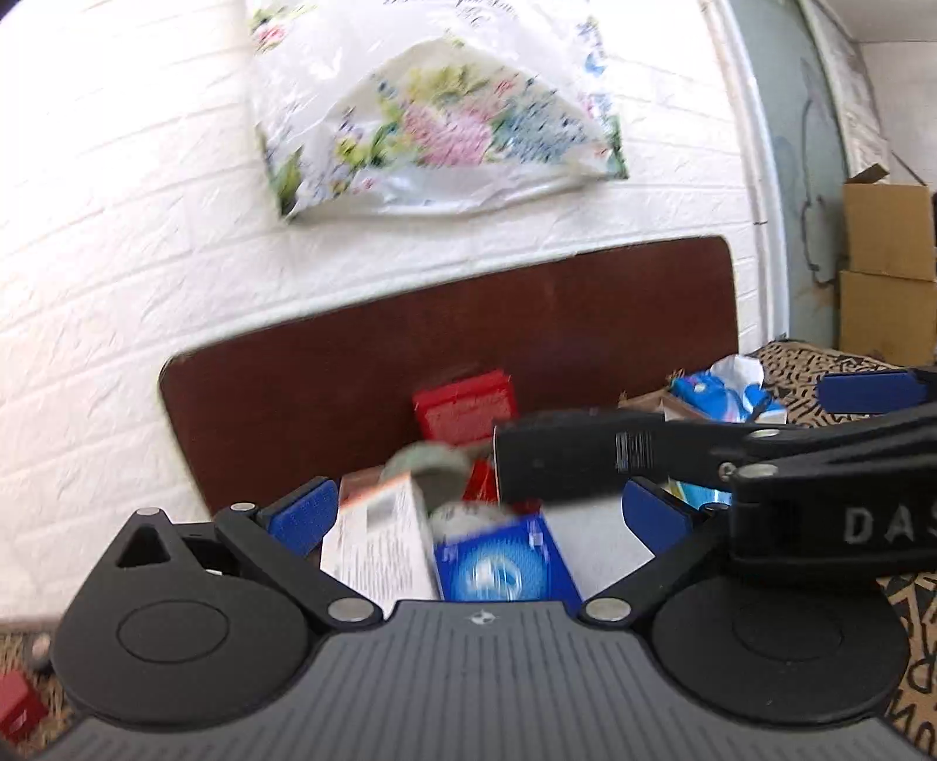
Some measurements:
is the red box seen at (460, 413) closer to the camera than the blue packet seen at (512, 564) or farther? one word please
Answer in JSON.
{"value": "farther"}
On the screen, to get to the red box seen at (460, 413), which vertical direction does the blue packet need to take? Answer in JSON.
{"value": "up"}
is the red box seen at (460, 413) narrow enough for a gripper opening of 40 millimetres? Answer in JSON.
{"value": false}
